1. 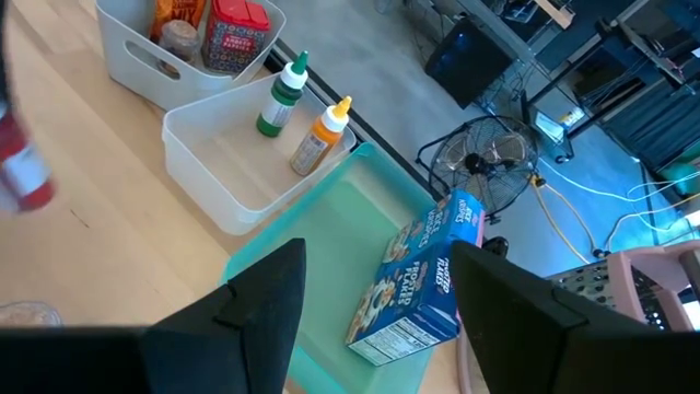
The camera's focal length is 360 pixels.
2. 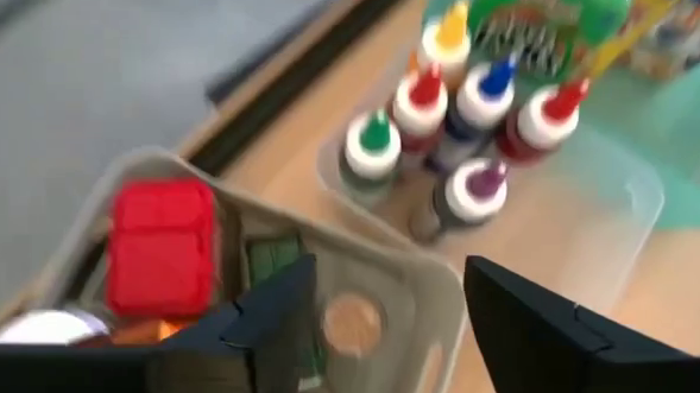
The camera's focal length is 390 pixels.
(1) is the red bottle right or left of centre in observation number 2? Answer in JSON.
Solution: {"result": "right"}
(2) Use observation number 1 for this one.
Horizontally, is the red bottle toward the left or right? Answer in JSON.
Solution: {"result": "left"}
